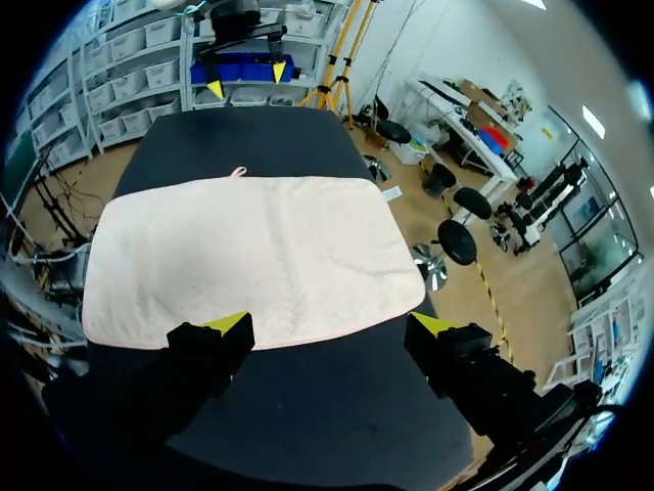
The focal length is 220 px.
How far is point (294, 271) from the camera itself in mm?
354

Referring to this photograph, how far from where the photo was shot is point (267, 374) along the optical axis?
257mm

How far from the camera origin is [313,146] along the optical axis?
1.816 feet

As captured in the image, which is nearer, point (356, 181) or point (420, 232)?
point (356, 181)

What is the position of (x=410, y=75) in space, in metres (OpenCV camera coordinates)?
(0.814, -1.747, 1.627)

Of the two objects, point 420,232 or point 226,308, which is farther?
point 420,232

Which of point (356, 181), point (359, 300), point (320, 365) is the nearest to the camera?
point (320, 365)

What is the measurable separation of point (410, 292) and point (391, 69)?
7.300 ft

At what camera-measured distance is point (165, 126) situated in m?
0.48

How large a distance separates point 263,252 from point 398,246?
270 mm

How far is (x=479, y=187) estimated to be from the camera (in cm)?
208.7

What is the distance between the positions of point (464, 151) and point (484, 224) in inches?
38.54

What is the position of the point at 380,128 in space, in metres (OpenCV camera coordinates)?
(0.348, -0.821, 1.360)

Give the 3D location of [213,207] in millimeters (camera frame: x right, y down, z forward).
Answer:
(-238, -72, 381)

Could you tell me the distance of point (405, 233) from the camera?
4.699 feet

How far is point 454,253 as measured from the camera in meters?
1.01

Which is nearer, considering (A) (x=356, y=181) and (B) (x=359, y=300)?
(B) (x=359, y=300)

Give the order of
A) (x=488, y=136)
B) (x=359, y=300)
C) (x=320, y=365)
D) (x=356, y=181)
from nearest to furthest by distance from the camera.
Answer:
1. (x=320, y=365)
2. (x=359, y=300)
3. (x=356, y=181)
4. (x=488, y=136)

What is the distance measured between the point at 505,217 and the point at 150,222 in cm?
285.0

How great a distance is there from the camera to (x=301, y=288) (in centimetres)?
34.0

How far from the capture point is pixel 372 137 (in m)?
1.98

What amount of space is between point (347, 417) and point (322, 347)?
4.88 inches

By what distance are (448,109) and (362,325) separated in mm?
1882
